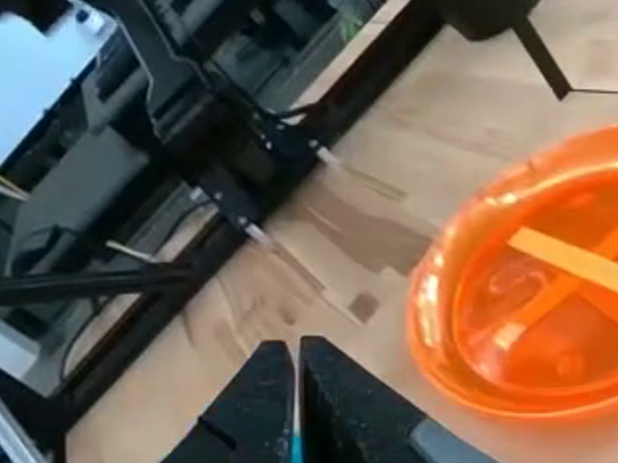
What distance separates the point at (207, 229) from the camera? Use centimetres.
73.1cm.

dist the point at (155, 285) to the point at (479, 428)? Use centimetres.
46.2cm.

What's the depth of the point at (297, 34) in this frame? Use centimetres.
364.0cm.

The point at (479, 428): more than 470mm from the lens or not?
No.

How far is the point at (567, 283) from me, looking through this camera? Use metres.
0.305m.

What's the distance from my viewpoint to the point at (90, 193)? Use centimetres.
107.7cm.

